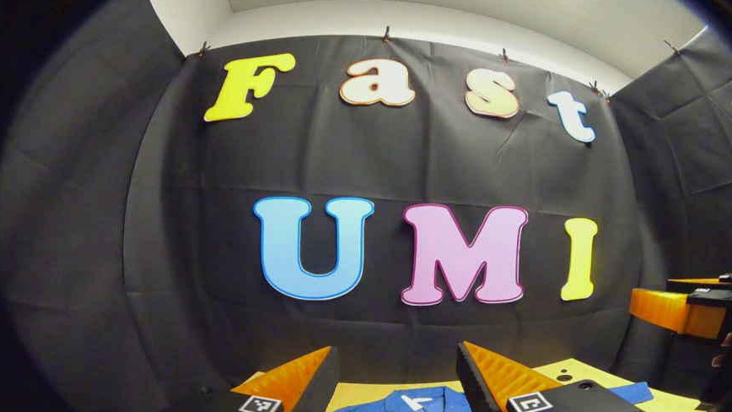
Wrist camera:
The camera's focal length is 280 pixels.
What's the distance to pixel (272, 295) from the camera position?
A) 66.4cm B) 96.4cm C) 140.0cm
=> A
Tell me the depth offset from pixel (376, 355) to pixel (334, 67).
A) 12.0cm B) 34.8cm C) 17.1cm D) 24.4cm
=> A
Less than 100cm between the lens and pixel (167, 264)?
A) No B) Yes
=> B
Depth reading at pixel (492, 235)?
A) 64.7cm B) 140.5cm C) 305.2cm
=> A
